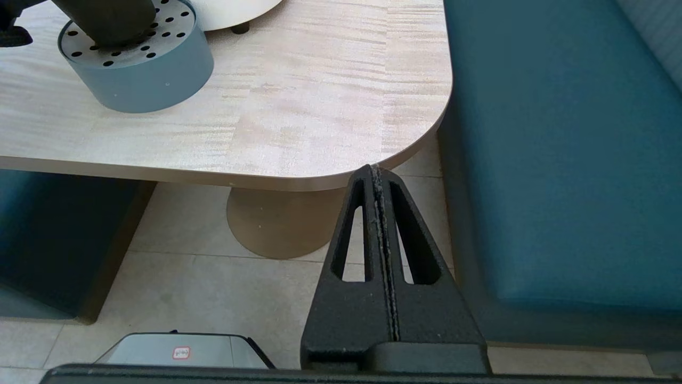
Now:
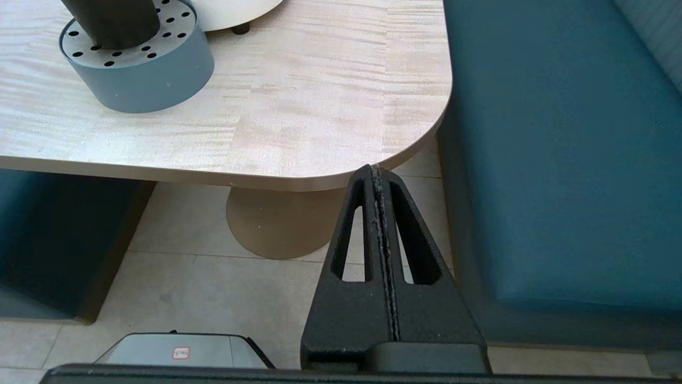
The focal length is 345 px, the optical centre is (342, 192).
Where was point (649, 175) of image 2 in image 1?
[650, 174]
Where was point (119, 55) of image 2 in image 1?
[118, 54]
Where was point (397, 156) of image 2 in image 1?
[397, 155]
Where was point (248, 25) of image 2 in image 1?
[248, 25]
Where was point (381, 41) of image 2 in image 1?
[381, 40]
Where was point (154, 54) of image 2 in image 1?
[153, 54]
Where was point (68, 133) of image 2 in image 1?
[68, 133]
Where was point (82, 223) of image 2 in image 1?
[82, 223]
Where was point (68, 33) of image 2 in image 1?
[67, 33]
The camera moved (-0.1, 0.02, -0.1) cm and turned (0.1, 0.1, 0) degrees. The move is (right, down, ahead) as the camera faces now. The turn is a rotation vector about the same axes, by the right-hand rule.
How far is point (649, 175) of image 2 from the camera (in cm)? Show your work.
In image 1: (650, 174)
Lens distortion: small
Without the rotation = (650, 174) rotated by (-0.1, -0.1, 0) degrees = (649, 175)
Shift in x = 649 − 649 = 0 px, too small to triangulate
Depth by eye ≈ 65.1 cm
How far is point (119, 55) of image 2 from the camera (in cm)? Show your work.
In image 1: (118, 54)
Lens distortion: small
Without the rotation = (118, 54) rotated by (-0.1, -0.1, 0) degrees = (117, 55)
Shift in x = 117 − 119 = -2 px, too small to triangulate
Depth by eye ≈ 29.8 cm
